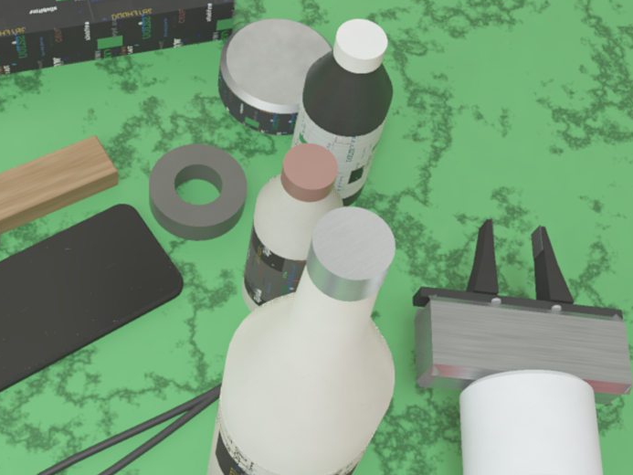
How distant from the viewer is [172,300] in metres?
0.699

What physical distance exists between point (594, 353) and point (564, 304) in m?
0.031

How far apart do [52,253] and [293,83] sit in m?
0.201

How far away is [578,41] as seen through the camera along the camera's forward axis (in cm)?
86.1

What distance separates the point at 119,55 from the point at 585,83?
0.354 m

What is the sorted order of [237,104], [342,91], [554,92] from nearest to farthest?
[342,91] < [237,104] < [554,92]

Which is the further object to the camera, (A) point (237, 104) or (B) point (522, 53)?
(B) point (522, 53)

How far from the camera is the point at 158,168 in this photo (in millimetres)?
726

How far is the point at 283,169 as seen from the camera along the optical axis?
586 millimetres

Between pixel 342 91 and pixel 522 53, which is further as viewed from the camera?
pixel 522 53

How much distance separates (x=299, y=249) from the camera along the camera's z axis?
61.7 centimetres

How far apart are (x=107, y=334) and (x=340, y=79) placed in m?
0.214

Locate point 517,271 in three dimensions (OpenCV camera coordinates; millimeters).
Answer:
(137, 23, 747)

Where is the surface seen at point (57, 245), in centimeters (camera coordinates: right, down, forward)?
(-16.6, 0.5, 70.0)

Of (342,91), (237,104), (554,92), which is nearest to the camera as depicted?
(342,91)

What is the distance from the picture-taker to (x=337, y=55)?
63.8 cm

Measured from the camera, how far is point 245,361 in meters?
0.468

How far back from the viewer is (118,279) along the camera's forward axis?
69.3cm

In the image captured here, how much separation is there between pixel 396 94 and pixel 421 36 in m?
0.062

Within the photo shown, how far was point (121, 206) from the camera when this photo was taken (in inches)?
28.34

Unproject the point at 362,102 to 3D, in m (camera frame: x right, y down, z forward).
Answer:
(0.027, -0.081, 0.654)

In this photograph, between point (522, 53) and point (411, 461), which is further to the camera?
point (522, 53)

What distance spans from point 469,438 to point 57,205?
1.065 ft
